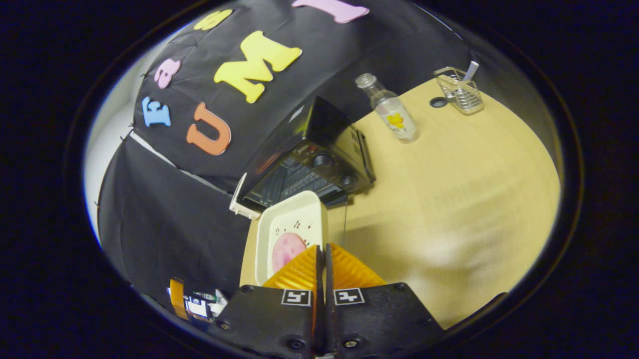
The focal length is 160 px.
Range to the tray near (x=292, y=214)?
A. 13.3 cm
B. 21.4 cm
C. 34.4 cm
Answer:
B
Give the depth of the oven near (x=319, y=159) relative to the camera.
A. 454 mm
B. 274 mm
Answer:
B
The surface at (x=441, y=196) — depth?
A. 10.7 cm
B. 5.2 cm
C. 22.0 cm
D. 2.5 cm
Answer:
C
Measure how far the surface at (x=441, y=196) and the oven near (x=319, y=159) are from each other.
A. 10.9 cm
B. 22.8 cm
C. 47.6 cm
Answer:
B
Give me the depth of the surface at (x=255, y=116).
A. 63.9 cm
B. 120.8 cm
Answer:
A
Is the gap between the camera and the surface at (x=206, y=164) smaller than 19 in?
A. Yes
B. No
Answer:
B
